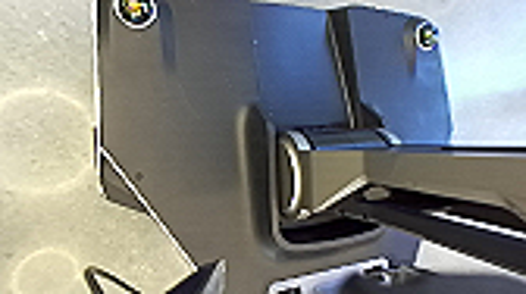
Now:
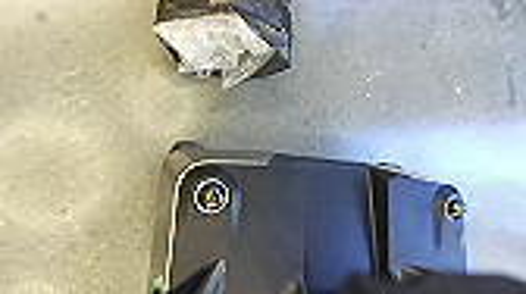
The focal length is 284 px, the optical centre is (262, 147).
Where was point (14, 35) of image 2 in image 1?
out of view
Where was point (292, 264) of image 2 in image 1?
[244, 88]
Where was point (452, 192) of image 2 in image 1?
[421, 20]
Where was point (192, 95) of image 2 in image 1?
out of view
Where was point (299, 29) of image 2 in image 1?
out of view
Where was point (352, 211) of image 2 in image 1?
[312, 49]
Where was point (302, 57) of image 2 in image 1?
out of view
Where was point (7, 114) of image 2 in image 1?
out of view
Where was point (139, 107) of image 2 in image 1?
out of view
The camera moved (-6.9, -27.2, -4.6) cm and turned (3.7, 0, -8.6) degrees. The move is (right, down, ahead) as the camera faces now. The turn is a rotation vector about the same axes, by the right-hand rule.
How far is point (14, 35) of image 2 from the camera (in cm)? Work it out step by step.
Match in image 1: out of view, so can't triangulate
Depth: about 61.5 cm
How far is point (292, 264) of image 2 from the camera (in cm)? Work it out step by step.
Match in image 1: (244, 88)
Lens distortion: small
Corrected for the turn = (244, 88) rotated by (-3.7, 0, 8.6) degrees = (252, 105)
Disparity in y = 105 - 264 = -159 px
Pixels from centre = 105 - 147 = -42 px
Depth = (focal length * move down - pixels from centre * move ahead) / disparity = (284 * (-27.2) - (-42) * (-4.6)) / (-159) = (-7724.8 - 193.2) / (-159) = -7918 / (-159) = 49.8 cm
